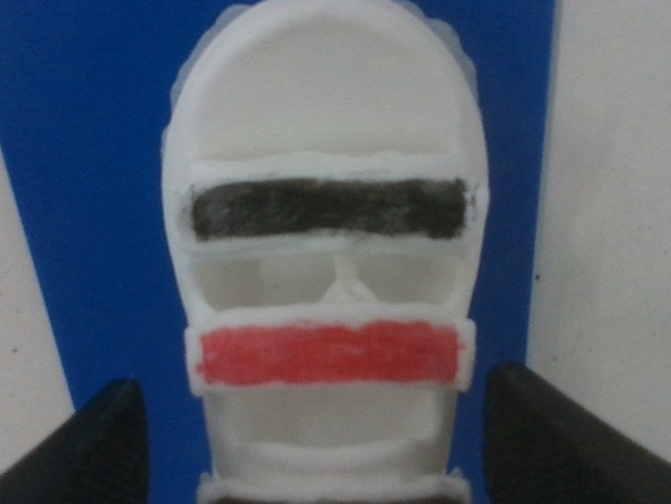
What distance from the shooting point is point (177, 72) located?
0.11 m

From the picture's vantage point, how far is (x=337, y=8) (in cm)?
9.1

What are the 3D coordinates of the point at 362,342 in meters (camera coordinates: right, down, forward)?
(0.004, 0.012, 0.089)

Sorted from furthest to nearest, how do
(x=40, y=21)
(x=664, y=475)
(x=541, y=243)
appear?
(x=541, y=243), (x=40, y=21), (x=664, y=475)

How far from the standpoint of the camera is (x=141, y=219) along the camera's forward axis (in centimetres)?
11.8

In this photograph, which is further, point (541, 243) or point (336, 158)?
point (541, 243)

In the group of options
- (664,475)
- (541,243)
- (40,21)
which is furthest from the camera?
(541,243)

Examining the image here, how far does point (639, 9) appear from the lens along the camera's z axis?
0.359ft

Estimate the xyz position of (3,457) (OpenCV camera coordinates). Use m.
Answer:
(-0.070, 0.044, 0.140)

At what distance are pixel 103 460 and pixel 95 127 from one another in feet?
0.17

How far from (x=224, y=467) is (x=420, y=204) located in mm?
48

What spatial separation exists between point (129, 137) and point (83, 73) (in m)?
0.01

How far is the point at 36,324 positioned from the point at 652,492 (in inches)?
4.16

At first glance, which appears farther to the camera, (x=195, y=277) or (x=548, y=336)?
(x=548, y=336)

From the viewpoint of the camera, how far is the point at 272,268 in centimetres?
9.1

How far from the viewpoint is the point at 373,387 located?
0.299 feet

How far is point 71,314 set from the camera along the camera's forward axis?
0.12 meters

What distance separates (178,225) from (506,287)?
67 millimetres

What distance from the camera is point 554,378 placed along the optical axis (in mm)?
141

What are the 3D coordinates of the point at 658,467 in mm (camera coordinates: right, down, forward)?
(39, 26, 83)

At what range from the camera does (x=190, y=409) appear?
0.449 ft

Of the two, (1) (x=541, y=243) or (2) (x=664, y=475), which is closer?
(2) (x=664, y=475)

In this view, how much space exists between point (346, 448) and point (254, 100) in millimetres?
50
